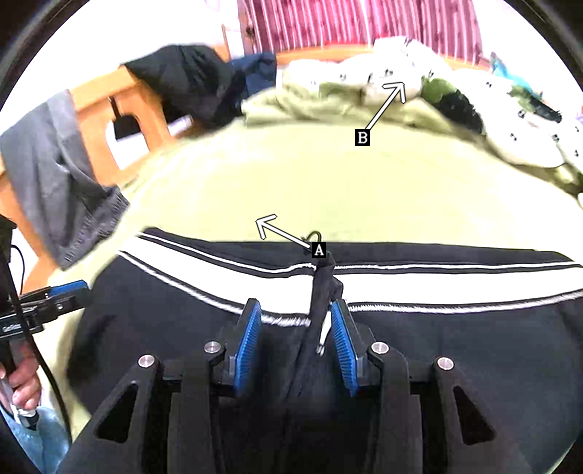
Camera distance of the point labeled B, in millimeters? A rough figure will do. It's about 414 mm away.
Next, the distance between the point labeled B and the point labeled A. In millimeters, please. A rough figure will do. About 511 mm, straight-line.
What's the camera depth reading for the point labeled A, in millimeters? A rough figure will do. About 290 mm from the camera.
